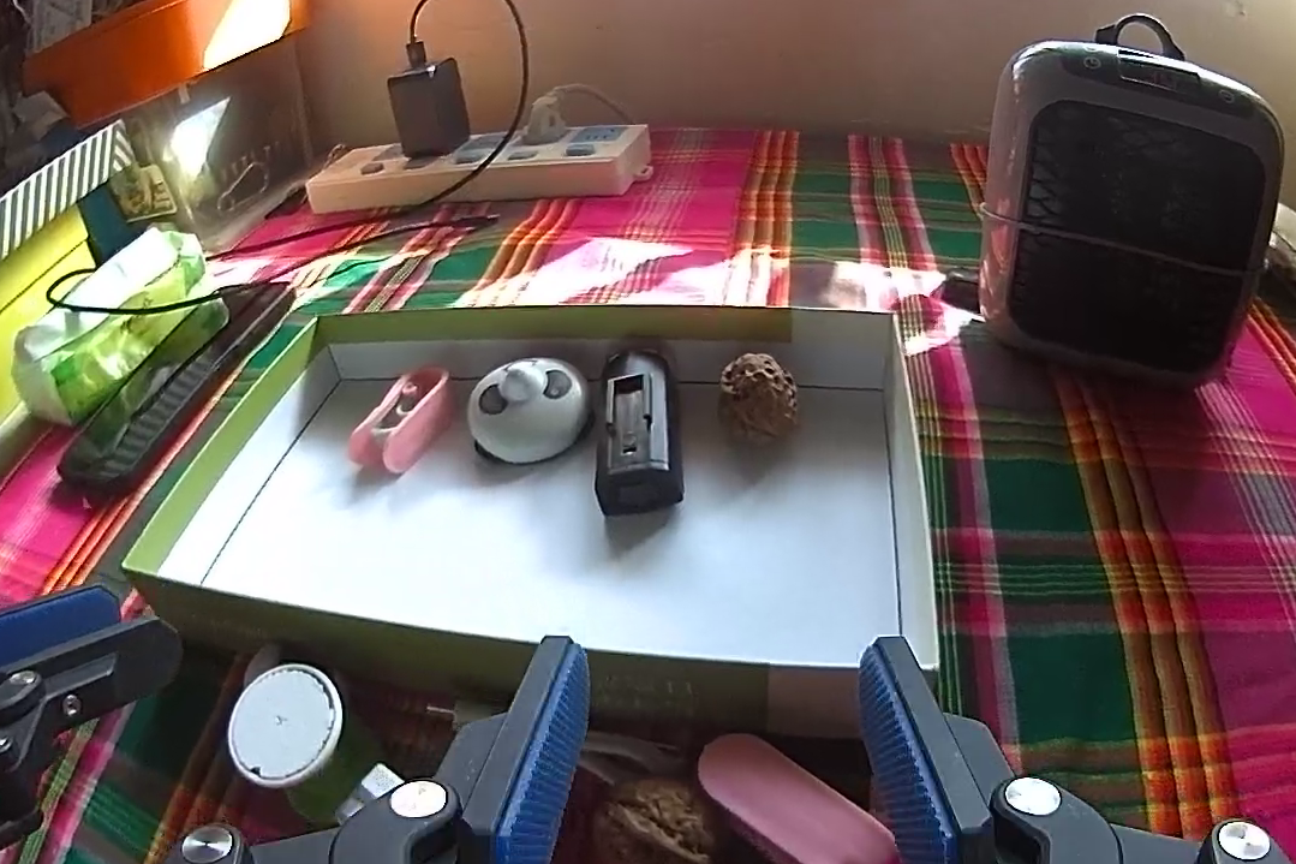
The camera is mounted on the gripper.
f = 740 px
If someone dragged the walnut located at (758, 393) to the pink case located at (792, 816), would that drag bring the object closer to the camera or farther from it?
closer
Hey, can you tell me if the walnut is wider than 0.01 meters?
Yes
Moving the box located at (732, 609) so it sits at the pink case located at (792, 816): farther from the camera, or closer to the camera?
closer
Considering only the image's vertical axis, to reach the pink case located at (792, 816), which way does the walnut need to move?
down
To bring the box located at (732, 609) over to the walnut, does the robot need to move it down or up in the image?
up
